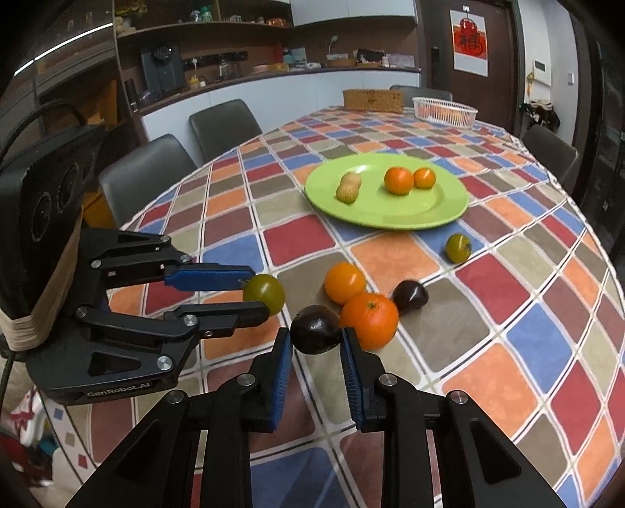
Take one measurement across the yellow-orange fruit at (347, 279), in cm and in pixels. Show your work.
Actual size ≈ 3.1 cm
Opposite edges: (326, 293), (360, 271)
Size in pixels = √((360 − 326)² + (293 − 271)²) = 40 px
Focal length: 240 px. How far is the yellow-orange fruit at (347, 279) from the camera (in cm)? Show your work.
Distance = focal length × actual size ÷ size in pixels = 240 × 3.1 ÷ 40 = 18.6 cm
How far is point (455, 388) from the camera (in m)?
0.128
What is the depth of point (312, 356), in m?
0.162
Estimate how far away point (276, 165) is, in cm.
43.2
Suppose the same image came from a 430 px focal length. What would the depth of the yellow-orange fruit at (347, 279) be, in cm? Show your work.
Distance = focal length × actual size ÷ size in pixels = 430 × 3.1 ÷ 40 = 33.3 cm
